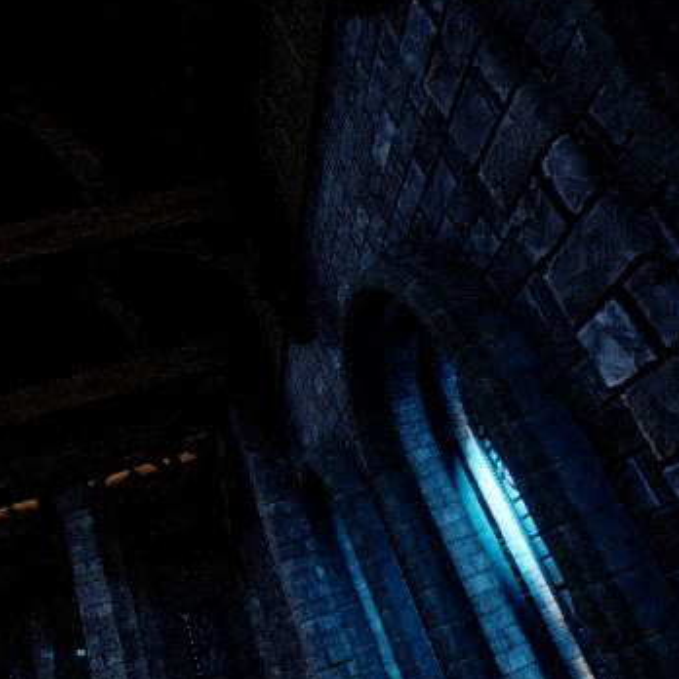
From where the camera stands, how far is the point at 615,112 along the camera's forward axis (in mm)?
1839

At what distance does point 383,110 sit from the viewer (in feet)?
10.4

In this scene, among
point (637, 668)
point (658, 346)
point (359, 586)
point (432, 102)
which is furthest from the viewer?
point (359, 586)

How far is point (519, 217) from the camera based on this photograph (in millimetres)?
2257

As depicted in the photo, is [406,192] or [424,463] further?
[424,463]

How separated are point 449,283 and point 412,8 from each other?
1119mm

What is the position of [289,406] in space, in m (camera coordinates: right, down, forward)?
(-0.62, 0.81, 7.52)

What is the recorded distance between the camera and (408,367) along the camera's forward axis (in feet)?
13.0

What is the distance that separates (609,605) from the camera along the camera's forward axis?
210 cm

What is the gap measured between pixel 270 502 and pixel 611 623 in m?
6.78

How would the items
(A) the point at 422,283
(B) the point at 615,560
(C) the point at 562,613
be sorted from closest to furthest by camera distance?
(B) the point at 615,560 < (A) the point at 422,283 < (C) the point at 562,613

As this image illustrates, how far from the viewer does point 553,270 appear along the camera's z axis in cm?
216

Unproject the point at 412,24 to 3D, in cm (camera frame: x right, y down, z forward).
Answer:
(29, -128, 258)

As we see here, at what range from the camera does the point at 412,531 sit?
3.87 metres

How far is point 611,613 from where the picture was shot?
209 centimetres

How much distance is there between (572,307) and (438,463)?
206 centimetres

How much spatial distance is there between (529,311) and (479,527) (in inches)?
76.5

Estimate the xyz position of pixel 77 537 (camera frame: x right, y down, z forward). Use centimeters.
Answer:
(-492, 369, 1124)

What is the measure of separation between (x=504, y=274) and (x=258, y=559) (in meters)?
18.2

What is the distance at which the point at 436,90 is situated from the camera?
2.55 m

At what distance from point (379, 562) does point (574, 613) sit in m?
1.77

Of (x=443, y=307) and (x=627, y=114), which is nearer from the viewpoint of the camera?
(x=627, y=114)

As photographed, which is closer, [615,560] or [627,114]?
[627,114]
